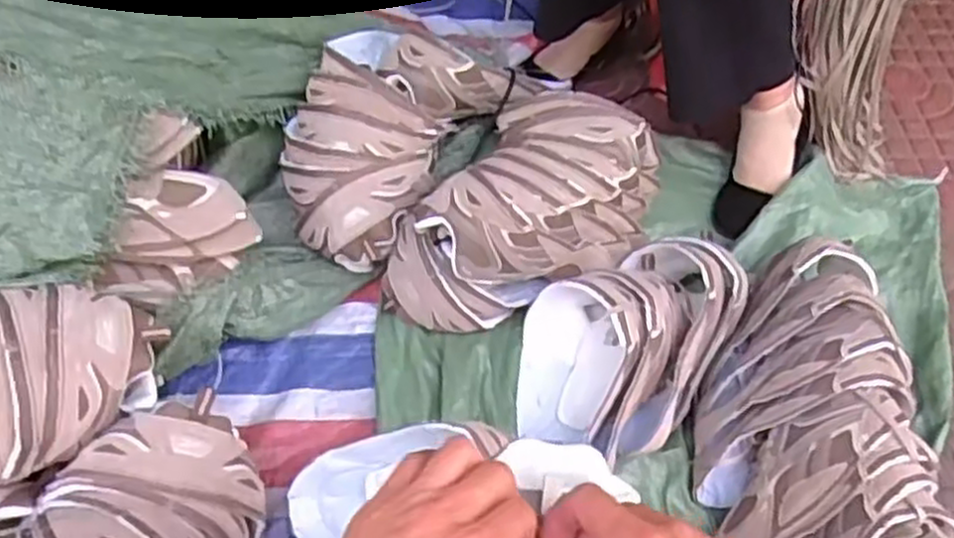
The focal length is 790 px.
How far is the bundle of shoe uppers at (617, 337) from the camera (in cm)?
88.2
